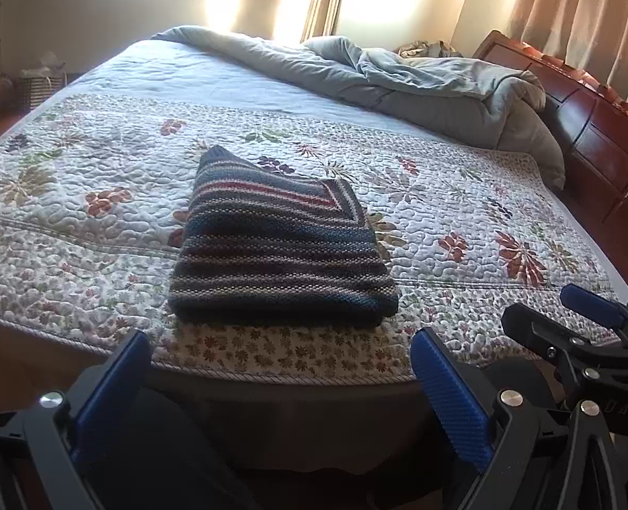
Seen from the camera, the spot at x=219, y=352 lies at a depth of 328 mm.
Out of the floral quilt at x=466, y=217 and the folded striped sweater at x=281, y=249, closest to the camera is the folded striped sweater.
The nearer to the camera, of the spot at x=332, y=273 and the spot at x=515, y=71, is the spot at x=332, y=273.
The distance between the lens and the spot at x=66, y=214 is 371 mm.
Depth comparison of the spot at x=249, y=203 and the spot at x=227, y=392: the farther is the spot at x=249, y=203.
